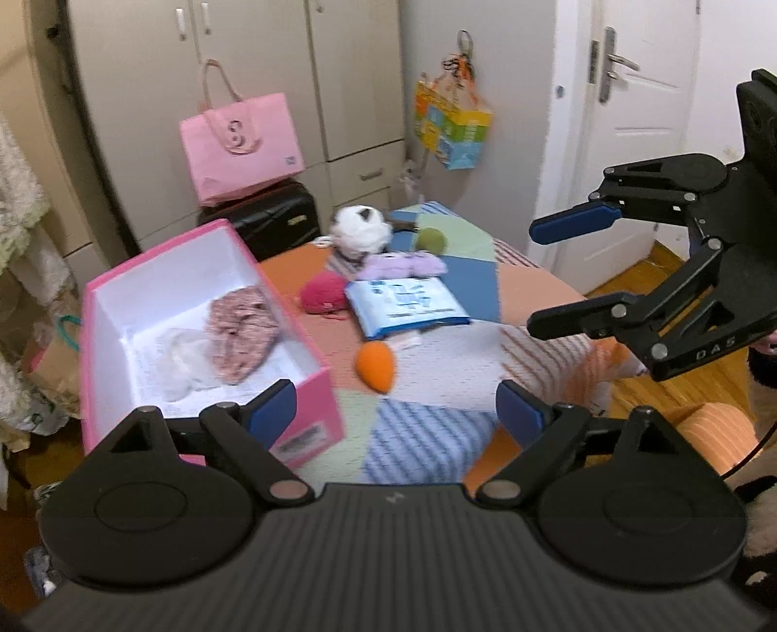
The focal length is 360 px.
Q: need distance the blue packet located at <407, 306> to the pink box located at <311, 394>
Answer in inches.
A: The distance is about 6.8 in.
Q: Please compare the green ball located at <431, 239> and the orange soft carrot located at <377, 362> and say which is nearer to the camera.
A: the orange soft carrot
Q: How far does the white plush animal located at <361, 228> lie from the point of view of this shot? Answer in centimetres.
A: The depth is 48.1 cm.
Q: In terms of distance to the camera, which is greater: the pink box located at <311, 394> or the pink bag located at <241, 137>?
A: That's the pink bag.
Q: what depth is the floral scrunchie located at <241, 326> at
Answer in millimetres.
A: The depth is 380 mm.
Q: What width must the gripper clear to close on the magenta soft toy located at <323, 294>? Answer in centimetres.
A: Probably around 5.5 cm.
